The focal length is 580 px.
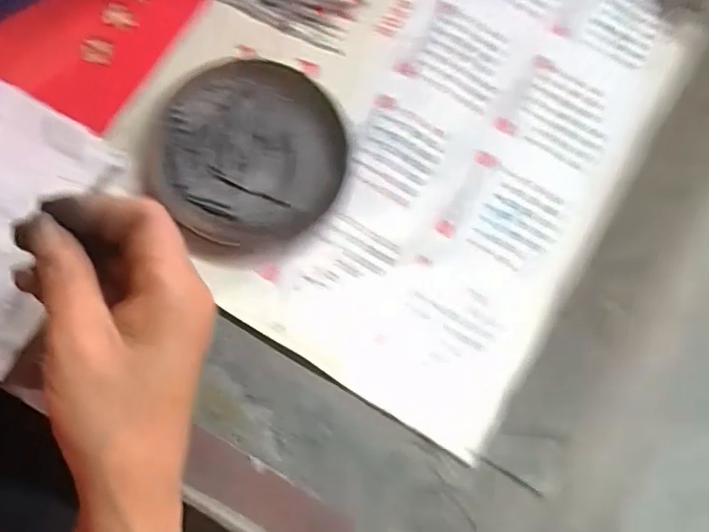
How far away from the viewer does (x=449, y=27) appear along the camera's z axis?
16.62 inches

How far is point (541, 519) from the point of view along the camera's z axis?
0.321m

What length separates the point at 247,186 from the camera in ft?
1.130

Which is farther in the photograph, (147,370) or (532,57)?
(532,57)

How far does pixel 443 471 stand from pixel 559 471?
0.065m

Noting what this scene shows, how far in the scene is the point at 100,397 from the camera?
0.606ft

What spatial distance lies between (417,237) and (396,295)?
1.47 inches

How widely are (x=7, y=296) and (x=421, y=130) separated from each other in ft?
0.866

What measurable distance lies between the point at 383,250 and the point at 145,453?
0.665ft

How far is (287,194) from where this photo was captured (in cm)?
34.7

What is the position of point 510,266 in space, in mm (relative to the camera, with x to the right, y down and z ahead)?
(88, 3, 374)

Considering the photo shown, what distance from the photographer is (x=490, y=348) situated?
0.350m

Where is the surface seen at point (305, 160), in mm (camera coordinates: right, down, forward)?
(-31, -60, 357)

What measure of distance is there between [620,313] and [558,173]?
0.093 metres

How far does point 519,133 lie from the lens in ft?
1.346

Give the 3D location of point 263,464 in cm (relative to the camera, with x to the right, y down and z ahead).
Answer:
(-4.7, 10.5, 29.2)

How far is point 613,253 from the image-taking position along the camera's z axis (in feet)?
1.275

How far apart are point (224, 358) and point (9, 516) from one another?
0.191 metres

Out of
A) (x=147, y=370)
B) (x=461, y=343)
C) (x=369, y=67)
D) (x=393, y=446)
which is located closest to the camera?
(x=147, y=370)

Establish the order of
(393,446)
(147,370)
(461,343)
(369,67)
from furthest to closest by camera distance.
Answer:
1. (369,67)
2. (461,343)
3. (393,446)
4. (147,370)

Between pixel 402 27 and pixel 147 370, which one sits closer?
pixel 147 370

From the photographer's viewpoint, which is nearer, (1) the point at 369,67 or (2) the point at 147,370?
(2) the point at 147,370

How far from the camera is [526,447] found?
331 mm
